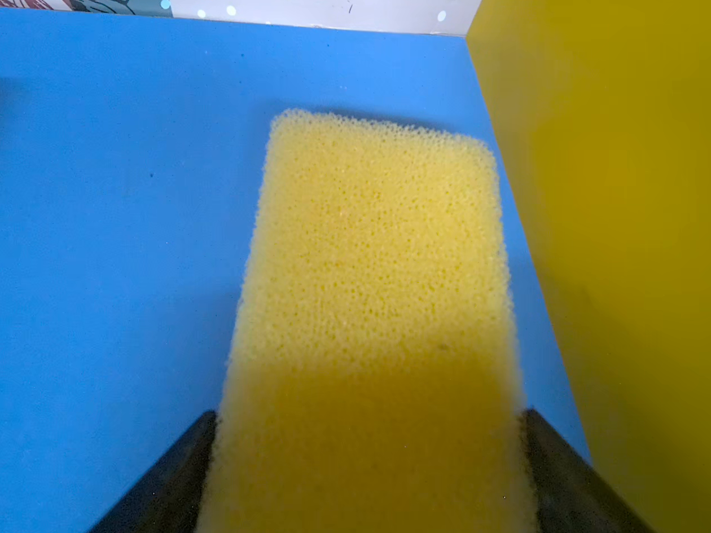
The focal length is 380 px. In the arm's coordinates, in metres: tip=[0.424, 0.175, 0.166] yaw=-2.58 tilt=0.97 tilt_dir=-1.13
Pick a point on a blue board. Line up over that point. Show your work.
Blue board: pixel (48, 362)
Going straight down, the gripper lands at: (368, 428)
Error right in the image ~ -0.082 m
Error up in the image ~ 0.014 m
Image right, in the arm's axes = (cos(yaw), sin(yaw)) = (cos(-2.58), sin(-2.58)) = (-0.846, -0.533)
Image up, in the arm's axes = (-sin(yaw), cos(yaw)) = (0.533, -0.846)
Move = error right * image right + error up * image up = -0.082 * (-0.846, -0.533) + 0.014 * (0.533, -0.846) = (0.077, 0.032) m
New position = tip + move = (0.424, 0.175) + (0.077, 0.032) = (0.501, 0.207) m
Distance to move = sqrt(0.077**2 + 0.032**2) = 0.083 m
Lined up already (within 0.02 m)? 0.083 >= 0.02, so no
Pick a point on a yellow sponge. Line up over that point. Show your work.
Yellow sponge: pixel (409, 357)
Going straight down, the gripper lands at: (368, 428)
Error right in the image ~ 0.008 m
Error up in the image ~ 0.014 m
Image right, in the arm's axes = (cos(yaw), sin(yaw)) = (cos(-2.58), sin(-2.58)) = (-0.846, -0.533)
Image up, in the arm's axes = (-sin(yaw), cos(yaw)) = (0.533, -0.846)
Move = error right * image right + error up * image up = 0.008 * (-0.846, -0.533) + 0.014 * (0.533, -0.846) = (0.001, -0.016) m
New position = tip + move = (0.424, 0.175) + (0.001, -0.016) = (0.425, 0.159) m
Distance to move = sqrt(0.001**2 + (-0.016)**2) = 0.016 m
Lined up already (within 0.02 m)? 0.016 < 0.02, so yes
